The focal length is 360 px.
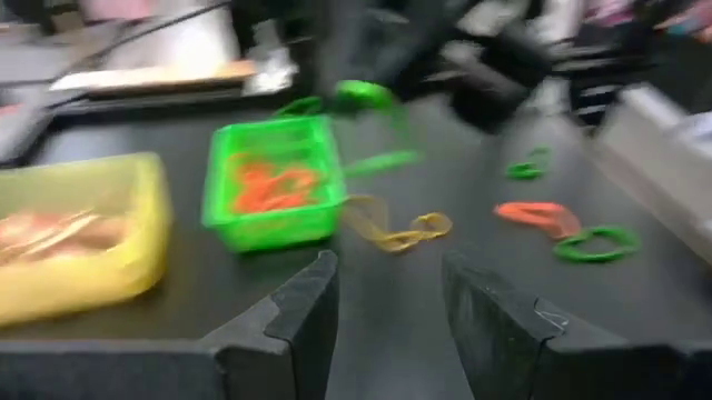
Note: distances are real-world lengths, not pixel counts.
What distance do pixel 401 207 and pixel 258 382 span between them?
35.4 centimetres

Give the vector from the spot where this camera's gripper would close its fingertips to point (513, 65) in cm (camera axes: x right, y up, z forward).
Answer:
(7.5, 9.5, 8.8)

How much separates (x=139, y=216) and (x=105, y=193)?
0.096m

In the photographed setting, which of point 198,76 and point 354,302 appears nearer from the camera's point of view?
point 354,302

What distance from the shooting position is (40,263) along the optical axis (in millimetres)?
259

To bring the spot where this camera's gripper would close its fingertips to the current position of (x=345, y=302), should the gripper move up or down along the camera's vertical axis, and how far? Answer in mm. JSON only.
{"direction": "down", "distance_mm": 66}

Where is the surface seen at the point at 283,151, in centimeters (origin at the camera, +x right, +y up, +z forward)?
(-9.0, 6.1, 42.7)

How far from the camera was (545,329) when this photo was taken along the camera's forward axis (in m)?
0.061

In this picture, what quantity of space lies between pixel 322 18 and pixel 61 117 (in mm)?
509

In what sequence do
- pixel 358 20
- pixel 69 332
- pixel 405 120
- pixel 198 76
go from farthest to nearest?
pixel 198 76 > pixel 405 120 > pixel 69 332 > pixel 358 20

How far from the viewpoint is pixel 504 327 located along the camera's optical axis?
69mm

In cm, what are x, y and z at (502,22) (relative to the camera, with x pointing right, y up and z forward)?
(7.6, 9.6, 18.9)

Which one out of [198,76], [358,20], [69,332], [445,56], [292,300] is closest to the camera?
[292,300]

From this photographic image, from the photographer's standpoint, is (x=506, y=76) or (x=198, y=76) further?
(x=198, y=76)

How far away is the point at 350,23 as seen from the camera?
17.1cm

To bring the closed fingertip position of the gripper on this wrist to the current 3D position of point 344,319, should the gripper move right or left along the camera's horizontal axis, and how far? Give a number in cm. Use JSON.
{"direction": "left", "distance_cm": 2.2}

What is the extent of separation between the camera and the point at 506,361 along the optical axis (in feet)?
0.225

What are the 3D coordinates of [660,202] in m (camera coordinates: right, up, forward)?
(0.338, 0.001, 0.400)

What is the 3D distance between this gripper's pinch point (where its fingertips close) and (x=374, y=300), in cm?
20.9

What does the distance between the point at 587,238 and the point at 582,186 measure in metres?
0.088

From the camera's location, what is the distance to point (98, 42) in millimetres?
2924

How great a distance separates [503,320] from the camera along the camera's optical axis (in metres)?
0.069

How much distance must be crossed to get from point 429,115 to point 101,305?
0.454 meters

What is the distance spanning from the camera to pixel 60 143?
1.555ft

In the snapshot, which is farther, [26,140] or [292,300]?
[26,140]

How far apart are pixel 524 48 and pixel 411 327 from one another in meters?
0.214

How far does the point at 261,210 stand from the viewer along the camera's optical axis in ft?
1.190
